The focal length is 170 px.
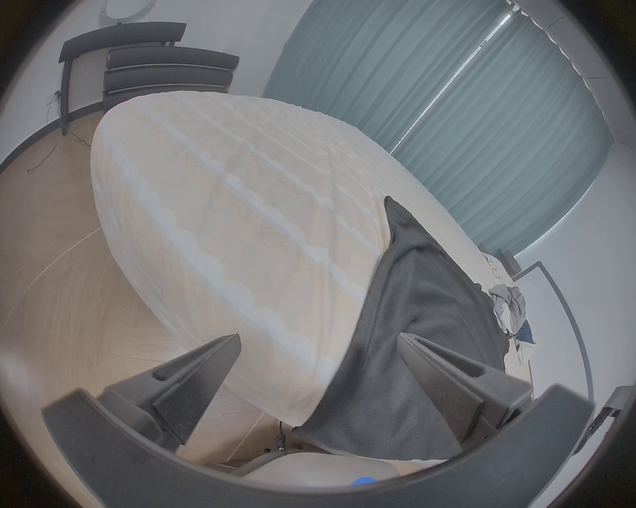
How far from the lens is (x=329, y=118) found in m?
0.709

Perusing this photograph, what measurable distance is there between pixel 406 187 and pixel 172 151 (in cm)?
69.8

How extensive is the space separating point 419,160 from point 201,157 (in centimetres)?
172.2

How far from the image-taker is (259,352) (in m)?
0.110

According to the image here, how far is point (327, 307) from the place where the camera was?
13.9 cm

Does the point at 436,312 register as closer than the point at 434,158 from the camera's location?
Yes

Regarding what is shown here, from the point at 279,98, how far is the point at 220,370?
235.4cm

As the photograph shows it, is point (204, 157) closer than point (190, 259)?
No

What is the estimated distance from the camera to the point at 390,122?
1233 millimetres

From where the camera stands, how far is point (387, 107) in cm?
116.8

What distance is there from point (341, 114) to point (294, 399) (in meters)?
1.964

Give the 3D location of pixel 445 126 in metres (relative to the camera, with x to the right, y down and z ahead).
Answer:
(1.086, -1.091, 1.030)

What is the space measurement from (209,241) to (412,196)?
630 millimetres

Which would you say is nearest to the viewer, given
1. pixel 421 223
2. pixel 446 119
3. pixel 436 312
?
pixel 436 312

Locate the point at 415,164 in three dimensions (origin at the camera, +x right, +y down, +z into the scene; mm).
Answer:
(899, -825, 1326)

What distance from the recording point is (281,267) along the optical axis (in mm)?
137

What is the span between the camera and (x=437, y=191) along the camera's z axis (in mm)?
1351

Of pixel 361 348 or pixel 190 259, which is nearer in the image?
pixel 190 259

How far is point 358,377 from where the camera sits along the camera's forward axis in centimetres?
11.5

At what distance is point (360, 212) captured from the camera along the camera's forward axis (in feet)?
0.845

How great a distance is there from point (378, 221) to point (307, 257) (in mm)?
173

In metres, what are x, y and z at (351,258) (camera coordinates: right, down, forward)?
(0.038, 0.004, 0.188)

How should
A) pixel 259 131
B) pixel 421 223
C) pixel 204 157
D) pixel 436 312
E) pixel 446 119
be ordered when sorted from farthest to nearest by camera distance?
pixel 446 119 > pixel 421 223 > pixel 259 131 > pixel 436 312 > pixel 204 157
